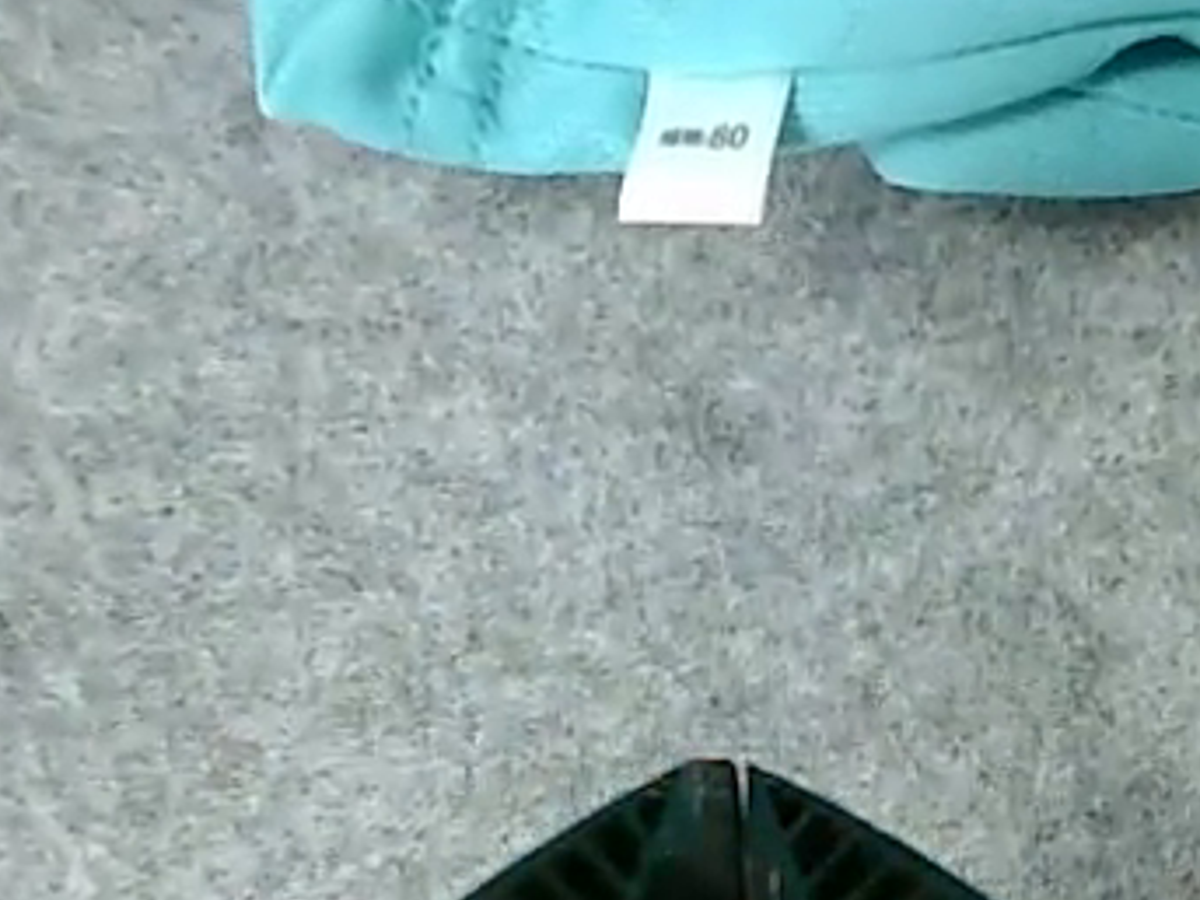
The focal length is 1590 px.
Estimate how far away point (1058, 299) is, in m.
0.176
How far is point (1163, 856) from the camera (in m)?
0.199
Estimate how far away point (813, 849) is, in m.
0.124
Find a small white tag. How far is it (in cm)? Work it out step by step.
Location: (708, 145)
Opposite edges: (702, 221), (707, 77)
Apparent size = sqrt((707 - 702)^2 + (221 - 77)^2) = 144 px
Actual size: about 1.4 cm
Distance = focal length * actual size / apparent size = 1590 * 1.4 / 144 = 15.5 cm
